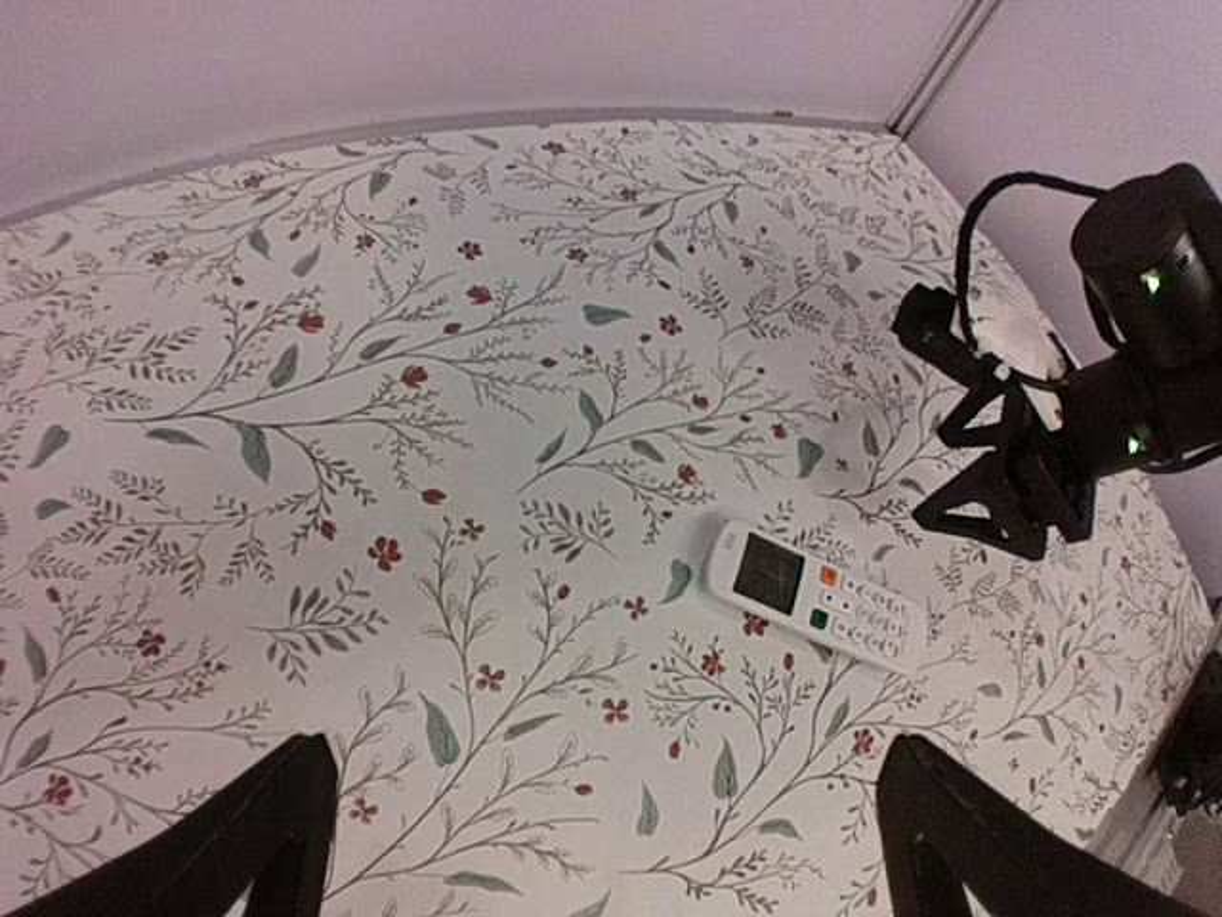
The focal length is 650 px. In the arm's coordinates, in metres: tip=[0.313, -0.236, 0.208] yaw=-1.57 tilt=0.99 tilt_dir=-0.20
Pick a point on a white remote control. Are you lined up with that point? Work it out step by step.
White remote control: at (804, 593)
Where the gripper would land if it went straight down: (478, 786)
Error right in the image ≈ 0.164 m
Error up in the image ≈ 0.101 m
Image right, in the arm's axes = (cos(yaw), sin(yaw)) = (cos(-1.57), sin(-1.57)) = (0.001, -1.000)
Image up, in the arm's axes = (-sin(yaw), cos(yaw)) = (1.000, 0.001)
Move = error right · image right + error up · image up = 0.164 · (0.001, -1.000) + 0.101 · (1.000, 0.001) = (0.101, -0.164) m
Goal = tip + move = (0.313, -0.236) + (0.101, -0.164) = (0.414, -0.400) m
Length of the move = √(0.101² + (-0.164)²) = 0.193 m
Lined up (within 0.02 m)? 0.193 ≥ 0.02, so no
